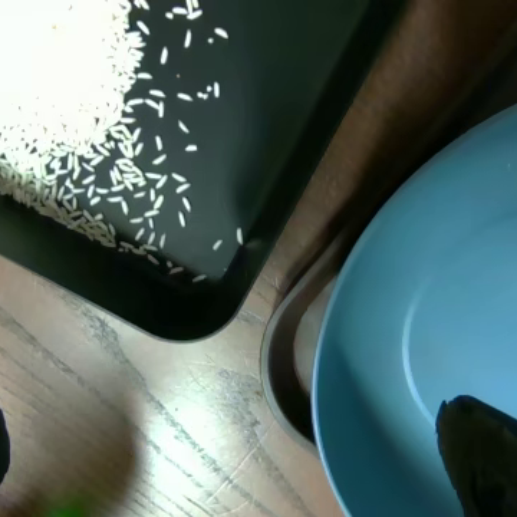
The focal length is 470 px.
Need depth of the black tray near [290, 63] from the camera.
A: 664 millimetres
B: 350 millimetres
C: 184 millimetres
C
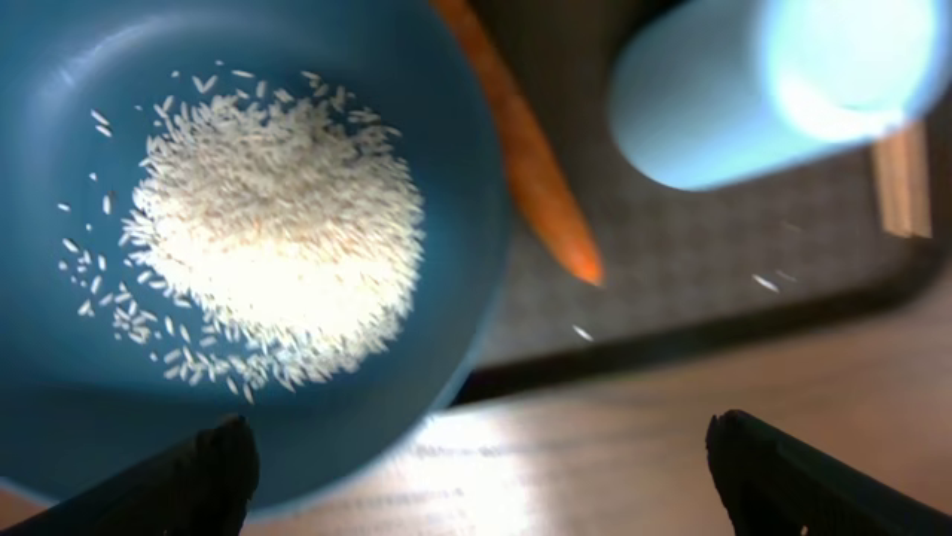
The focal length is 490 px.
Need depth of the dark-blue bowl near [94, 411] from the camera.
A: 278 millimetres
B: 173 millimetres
B
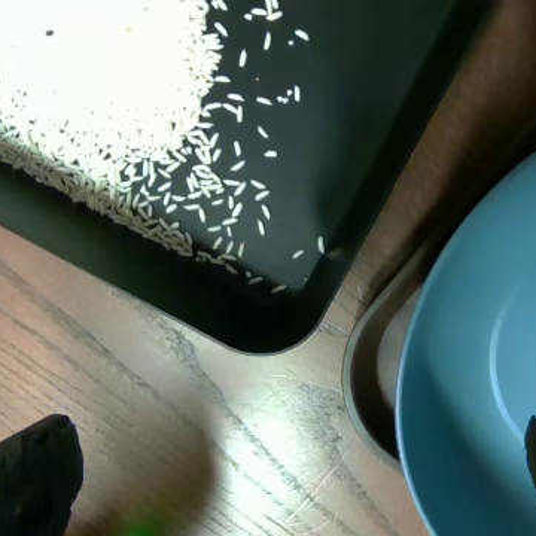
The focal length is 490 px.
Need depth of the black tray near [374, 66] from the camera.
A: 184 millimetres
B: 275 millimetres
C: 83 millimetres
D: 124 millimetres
A
